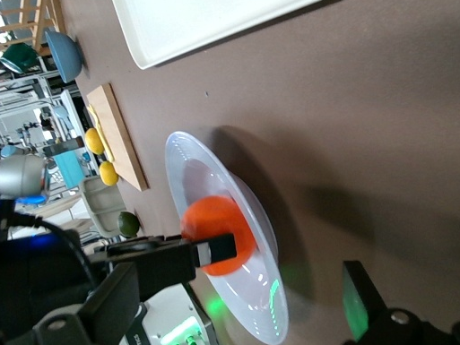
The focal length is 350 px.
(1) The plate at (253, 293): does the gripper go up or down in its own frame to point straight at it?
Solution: Down.
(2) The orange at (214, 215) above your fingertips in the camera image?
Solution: Yes.
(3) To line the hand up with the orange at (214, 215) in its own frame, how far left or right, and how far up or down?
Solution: Left by 0.031 metres and down by 0.023 metres.
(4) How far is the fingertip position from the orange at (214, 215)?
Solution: Approximately 0.145 metres.
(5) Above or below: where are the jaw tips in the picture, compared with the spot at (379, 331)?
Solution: Above.
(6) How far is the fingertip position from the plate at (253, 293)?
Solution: Approximately 0.204 metres.
